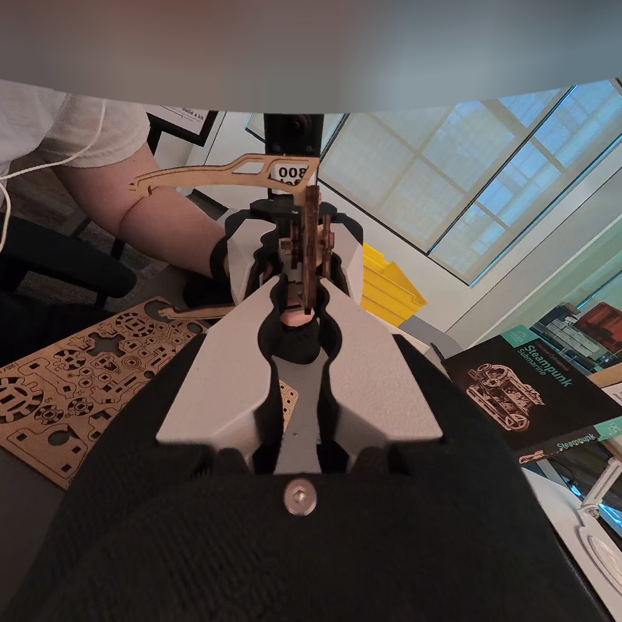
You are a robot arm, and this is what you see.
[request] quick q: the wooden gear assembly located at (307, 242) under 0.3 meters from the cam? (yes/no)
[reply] yes
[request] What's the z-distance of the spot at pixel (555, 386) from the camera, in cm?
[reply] 40.6 centimeters
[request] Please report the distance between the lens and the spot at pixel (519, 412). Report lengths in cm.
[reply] 40.9 centimeters
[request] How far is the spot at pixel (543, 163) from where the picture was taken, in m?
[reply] 2.757 meters
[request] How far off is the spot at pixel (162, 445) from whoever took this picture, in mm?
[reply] 63 millimeters
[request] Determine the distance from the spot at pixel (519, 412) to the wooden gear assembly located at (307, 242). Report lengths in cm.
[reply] 45.1 centimeters
